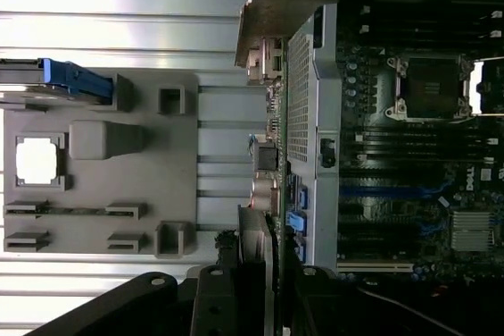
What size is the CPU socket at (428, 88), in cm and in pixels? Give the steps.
Real size ≈ 8.1 cm
Edges: (395, 88), (468, 88)
Size in pixels = 468 - 395 = 73 px
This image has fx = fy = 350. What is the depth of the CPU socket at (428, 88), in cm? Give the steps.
Depth = focal length * real size / size in pixels = 350 * 8.1 / 73 = 38.8 cm
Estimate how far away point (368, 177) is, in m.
0.387
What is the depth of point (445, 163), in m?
0.389
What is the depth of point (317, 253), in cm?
23.8
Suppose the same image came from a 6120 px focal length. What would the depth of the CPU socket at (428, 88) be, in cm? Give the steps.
Depth = focal length * real size / size in pixels = 6120 * 8.1 / 73 = 679.1 cm
